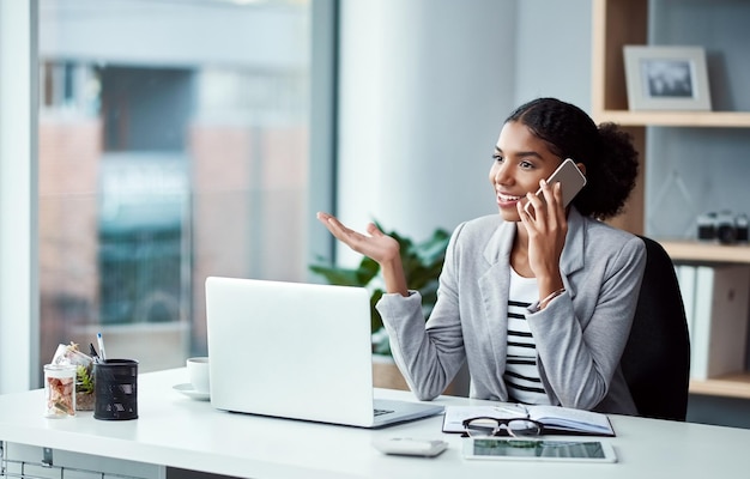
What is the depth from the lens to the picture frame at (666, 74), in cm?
352.0
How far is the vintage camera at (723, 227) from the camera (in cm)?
346.1
